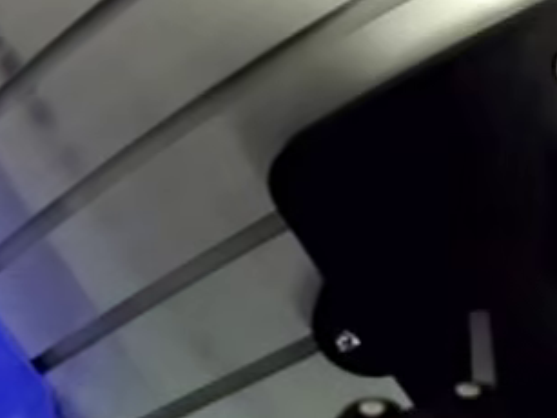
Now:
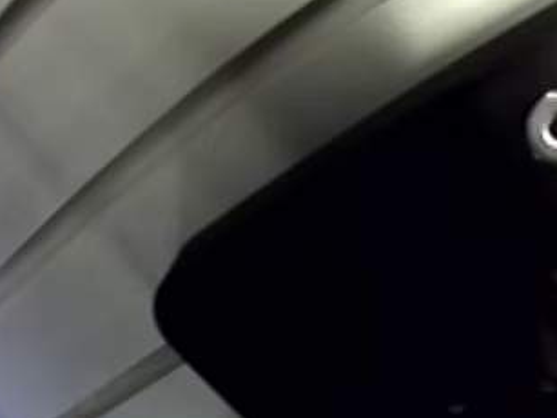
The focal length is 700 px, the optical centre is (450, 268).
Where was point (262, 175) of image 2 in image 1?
[361, 86]
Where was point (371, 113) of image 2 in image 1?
[447, 47]
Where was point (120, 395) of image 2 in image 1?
[204, 271]
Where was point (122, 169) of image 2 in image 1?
[249, 75]
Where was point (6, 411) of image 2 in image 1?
[94, 285]
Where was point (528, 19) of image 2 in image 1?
out of view
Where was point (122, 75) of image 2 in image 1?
[266, 1]
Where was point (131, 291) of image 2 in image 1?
[238, 174]
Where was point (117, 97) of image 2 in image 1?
[258, 17]
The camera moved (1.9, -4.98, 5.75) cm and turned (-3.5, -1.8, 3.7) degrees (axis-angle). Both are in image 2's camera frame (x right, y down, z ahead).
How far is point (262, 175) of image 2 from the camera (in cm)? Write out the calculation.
Match in image 1: (361, 86)
Lens distortion: too large to triangulate
Depth by eye ≈ 16.5 cm
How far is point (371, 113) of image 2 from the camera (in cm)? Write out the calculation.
Match in image 1: (447, 47)
Lens distortion: too large to triangulate
Depth by eye ≈ 15.7 cm
